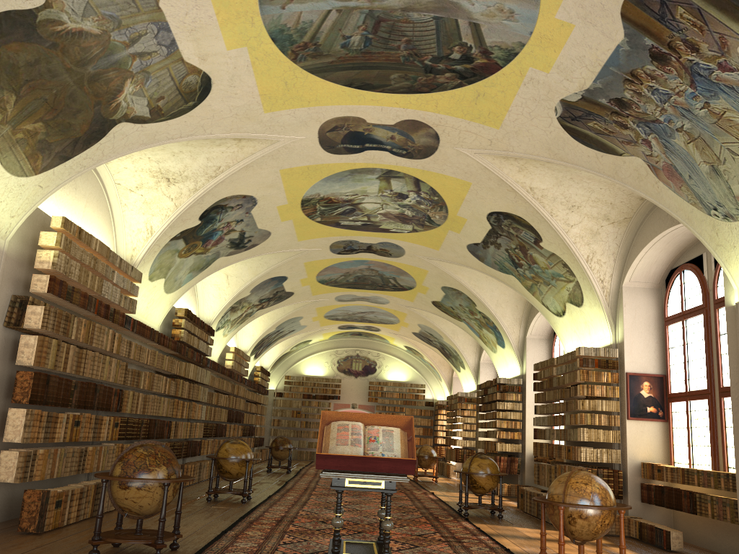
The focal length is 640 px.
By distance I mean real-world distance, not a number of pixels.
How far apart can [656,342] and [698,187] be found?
5.31 metres

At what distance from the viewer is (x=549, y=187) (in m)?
13.2

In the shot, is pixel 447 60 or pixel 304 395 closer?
pixel 447 60

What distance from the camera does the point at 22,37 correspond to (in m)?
7.49

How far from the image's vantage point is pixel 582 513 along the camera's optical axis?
819 centimetres

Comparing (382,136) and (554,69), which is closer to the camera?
(554,69)

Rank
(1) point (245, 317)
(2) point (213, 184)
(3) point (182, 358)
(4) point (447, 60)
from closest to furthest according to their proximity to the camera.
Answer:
(4) point (447, 60) < (2) point (213, 184) < (3) point (182, 358) < (1) point (245, 317)

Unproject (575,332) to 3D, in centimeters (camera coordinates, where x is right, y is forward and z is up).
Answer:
(528, 1639, -109)

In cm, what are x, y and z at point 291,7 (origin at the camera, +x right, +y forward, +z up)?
(-108, 882, 389)

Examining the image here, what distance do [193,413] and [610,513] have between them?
14.0 metres

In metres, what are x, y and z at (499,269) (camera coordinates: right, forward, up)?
(3.67, 18.12, 0.58)

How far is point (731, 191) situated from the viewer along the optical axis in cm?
905

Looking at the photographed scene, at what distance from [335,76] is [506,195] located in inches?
199

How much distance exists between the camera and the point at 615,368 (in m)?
13.8

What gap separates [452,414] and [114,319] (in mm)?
20933

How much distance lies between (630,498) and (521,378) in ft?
29.1

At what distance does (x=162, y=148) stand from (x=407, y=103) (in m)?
4.81

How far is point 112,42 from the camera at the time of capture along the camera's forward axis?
330 inches

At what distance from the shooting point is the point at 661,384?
13742mm

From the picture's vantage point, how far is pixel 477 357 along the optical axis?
29.7 m

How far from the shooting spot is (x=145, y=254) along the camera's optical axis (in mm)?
14159

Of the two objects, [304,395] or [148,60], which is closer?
[148,60]

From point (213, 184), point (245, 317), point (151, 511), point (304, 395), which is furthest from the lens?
point (304, 395)
